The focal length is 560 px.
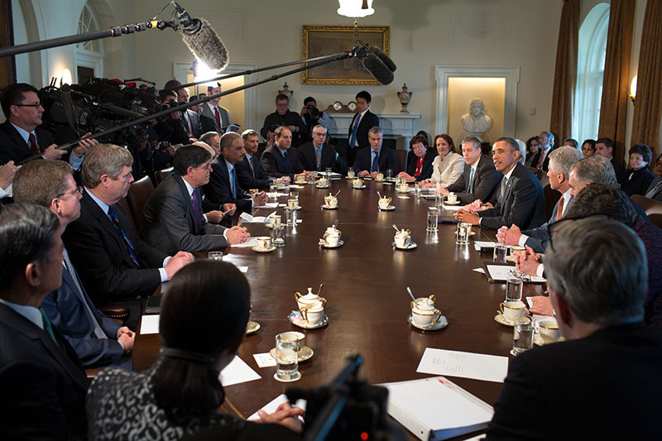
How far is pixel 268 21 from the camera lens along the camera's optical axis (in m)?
10.7

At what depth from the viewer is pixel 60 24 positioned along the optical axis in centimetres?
734

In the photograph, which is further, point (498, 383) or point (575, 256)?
point (498, 383)

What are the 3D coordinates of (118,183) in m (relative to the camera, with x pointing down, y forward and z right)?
(-0.19, 2.85, -1.07)

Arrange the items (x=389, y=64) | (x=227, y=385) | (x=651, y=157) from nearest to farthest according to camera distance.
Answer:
1. (x=227, y=385)
2. (x=389, y=64)
3. (x=651, y=157)

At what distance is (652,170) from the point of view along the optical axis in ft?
23.2

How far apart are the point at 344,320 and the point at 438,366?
0.46 metres

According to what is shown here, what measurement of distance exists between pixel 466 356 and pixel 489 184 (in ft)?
12.1

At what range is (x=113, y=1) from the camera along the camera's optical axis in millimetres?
9070

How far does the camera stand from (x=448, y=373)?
5.52ft

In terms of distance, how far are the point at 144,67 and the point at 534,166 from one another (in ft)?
23.8

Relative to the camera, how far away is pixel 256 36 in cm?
1066

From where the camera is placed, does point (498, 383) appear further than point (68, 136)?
No

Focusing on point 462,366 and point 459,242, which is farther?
point 459,242

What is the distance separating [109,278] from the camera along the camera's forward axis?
8.87 feet

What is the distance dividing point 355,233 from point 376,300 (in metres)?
1.34

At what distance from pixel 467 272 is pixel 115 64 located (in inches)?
338

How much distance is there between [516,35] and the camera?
10648mm

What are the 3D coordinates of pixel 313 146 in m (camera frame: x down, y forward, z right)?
(-1.03, 7.82, -0.25)

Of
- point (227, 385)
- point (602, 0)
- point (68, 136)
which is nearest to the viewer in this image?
point (227, 385)

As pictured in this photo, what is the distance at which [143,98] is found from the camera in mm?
4410

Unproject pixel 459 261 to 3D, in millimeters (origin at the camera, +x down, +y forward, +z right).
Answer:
(216, 2943, 671)

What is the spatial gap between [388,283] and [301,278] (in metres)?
0.40
